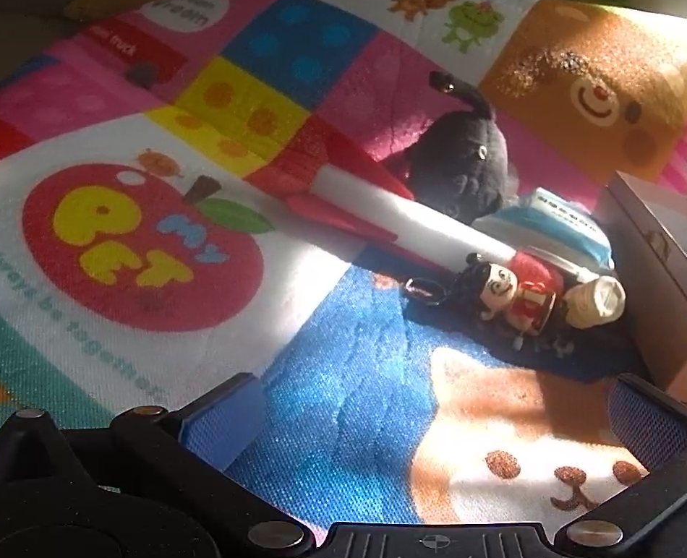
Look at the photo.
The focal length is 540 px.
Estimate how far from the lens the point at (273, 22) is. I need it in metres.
0.423 metres.
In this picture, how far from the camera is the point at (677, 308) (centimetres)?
27.4 centimetres.
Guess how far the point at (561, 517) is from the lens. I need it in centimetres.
19.4 centimetres.
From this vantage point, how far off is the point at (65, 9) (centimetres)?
76.3 centimetres.
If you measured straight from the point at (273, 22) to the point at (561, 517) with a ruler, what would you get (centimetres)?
41.7 centimetres.
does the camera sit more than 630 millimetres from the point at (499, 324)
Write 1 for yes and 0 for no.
0
